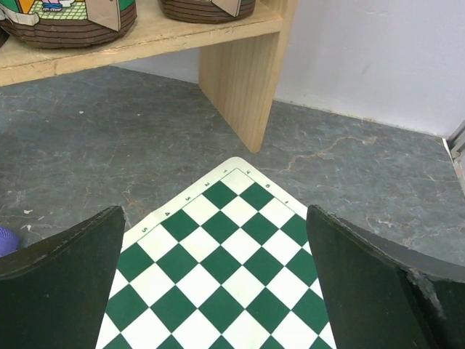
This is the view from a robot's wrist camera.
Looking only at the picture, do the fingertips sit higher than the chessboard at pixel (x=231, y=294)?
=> Yes.
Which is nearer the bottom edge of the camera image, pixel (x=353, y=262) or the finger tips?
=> Pixel (x=353, y=262).
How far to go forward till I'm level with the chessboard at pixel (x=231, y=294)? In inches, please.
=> 1.5 inches.
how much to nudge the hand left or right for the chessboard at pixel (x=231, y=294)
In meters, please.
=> 0.016 meters to the right.
